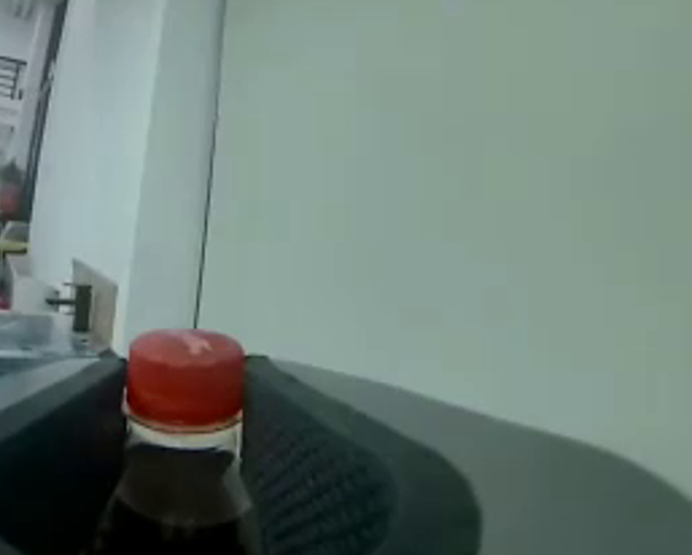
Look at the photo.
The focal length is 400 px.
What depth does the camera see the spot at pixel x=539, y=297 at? It's roughly 66.9 cm from the lens.
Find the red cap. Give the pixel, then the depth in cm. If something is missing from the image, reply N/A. x=187, y=381, 10.4 cm
